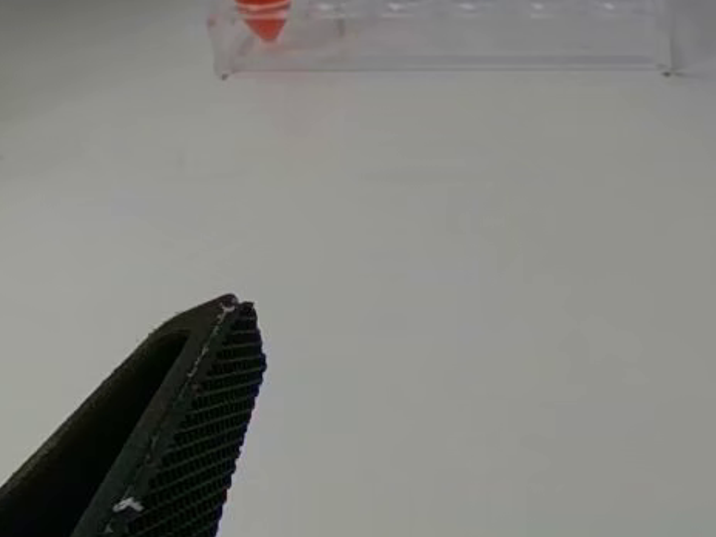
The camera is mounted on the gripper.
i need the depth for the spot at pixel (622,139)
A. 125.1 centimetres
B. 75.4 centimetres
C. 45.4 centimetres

C

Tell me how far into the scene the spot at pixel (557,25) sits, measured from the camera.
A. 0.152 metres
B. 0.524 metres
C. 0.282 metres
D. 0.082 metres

B

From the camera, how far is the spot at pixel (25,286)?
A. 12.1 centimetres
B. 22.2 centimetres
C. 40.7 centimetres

C

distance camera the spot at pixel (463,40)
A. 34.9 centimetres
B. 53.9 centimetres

B

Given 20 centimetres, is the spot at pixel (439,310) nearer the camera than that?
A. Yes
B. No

B

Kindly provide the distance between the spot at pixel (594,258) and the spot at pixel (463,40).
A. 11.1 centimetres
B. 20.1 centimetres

B

